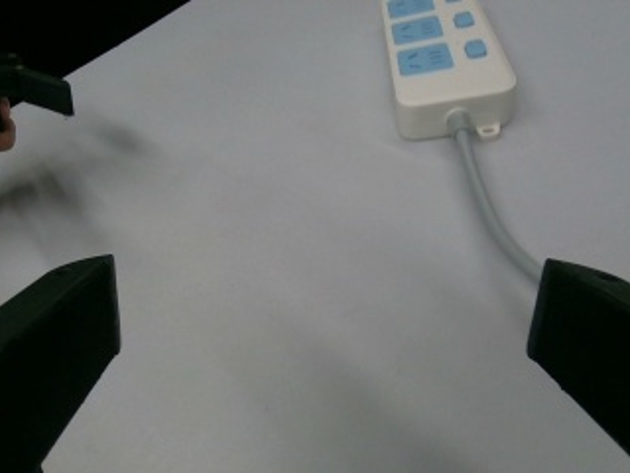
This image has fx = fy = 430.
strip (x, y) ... (x=441, y=60)
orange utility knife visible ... NO
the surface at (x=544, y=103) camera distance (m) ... 0.286
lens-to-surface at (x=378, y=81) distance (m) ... 0.342
